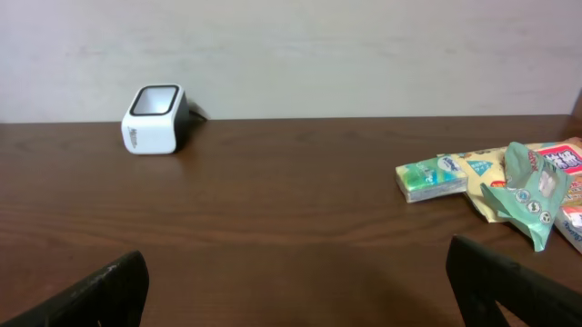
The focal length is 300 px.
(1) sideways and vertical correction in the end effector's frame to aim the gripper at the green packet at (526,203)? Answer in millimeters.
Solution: Shift 256 mm to the right and 101 mm down.
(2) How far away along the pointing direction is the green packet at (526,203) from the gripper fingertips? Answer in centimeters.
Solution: 20.0 cm from the fingertips.
